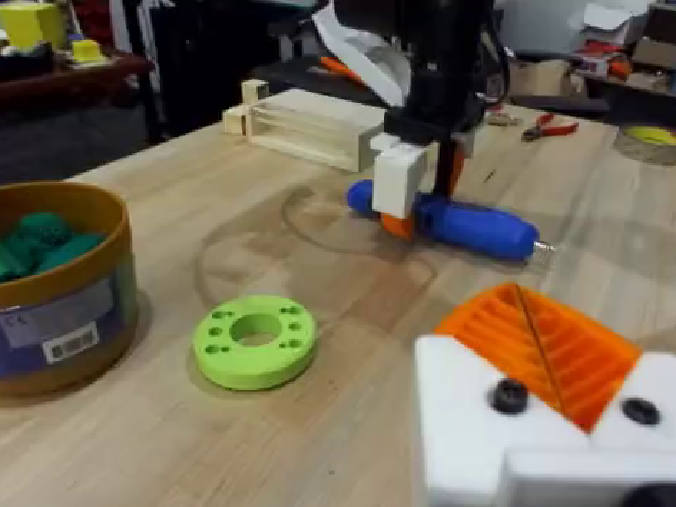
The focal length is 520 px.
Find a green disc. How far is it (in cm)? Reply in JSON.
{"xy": [249, 360], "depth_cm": 35.9}
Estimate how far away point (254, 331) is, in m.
0.405
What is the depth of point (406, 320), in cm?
43.7
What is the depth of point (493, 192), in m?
0.651
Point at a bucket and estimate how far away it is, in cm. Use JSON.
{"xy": [37, 330], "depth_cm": 31.1}
